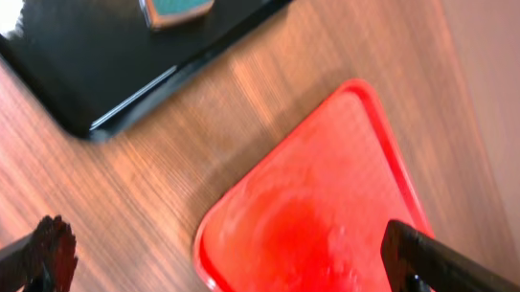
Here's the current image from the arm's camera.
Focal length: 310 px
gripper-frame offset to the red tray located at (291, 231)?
2.9 in right, 7.7 in down and 7.9 in forward
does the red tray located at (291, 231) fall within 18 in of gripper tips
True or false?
True
